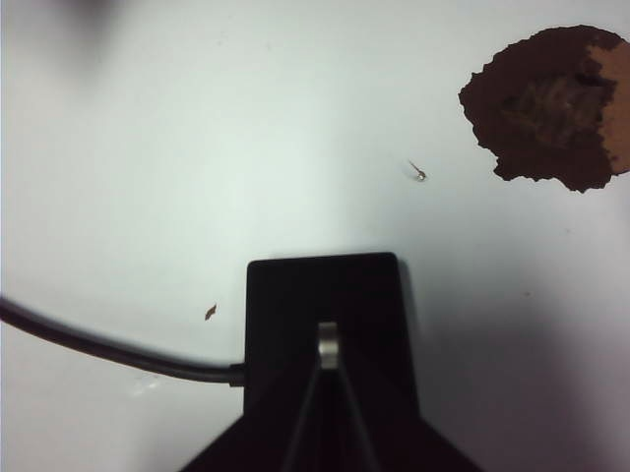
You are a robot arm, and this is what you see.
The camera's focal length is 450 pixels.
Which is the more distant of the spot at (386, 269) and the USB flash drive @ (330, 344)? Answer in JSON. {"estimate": "spot at (386, 269)"}
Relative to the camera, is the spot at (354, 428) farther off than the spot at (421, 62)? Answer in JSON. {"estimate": false}
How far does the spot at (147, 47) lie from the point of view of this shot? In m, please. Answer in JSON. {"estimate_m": 0.189}
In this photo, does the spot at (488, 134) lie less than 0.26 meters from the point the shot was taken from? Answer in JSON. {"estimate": true}
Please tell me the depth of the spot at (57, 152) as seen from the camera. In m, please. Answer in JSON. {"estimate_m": 0.169}
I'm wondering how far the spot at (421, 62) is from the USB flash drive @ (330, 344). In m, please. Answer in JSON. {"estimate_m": 0.136}
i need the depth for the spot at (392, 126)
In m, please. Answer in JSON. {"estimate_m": 0.172}
